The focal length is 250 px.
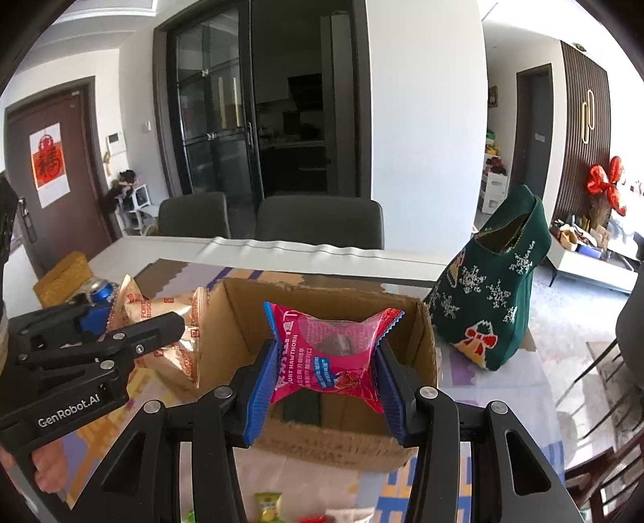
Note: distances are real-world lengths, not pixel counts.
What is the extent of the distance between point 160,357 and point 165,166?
1.996m

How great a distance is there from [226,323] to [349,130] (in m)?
1.344

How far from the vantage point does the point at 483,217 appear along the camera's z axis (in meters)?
2.764

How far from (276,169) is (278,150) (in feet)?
0.887

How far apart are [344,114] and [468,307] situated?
1.344 meters

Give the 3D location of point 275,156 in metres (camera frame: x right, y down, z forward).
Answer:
(-0.661, -1.491, 3.286)

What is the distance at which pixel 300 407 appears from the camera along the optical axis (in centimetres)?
27.4

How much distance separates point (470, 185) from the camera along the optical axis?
112.0 cm

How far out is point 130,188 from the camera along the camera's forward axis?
1.573m

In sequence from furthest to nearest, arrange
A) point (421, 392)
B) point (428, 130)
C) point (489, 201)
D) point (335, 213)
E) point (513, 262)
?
point (489, 201) > point (428, 130) > point (335, 213) > point (513, 262) > point (421, 392)

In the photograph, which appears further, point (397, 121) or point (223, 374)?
point (397, 121)

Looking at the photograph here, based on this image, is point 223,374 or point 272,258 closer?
point 223,374

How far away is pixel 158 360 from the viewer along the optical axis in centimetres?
13.7

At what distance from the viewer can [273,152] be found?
10.674 ft

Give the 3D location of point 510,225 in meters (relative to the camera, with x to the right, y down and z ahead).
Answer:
(0.247, -0.052, 0.258)

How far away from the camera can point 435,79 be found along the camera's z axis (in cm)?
88.5

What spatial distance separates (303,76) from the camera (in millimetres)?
2706

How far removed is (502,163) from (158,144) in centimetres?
393.5

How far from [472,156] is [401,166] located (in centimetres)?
39.6

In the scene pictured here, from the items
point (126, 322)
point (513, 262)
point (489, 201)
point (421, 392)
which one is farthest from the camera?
point (489, 201)

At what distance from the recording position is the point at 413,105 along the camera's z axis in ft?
3.265

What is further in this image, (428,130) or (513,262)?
(428,130)

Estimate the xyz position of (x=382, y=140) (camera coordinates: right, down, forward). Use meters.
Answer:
(0.305, -0.617, 1.137)
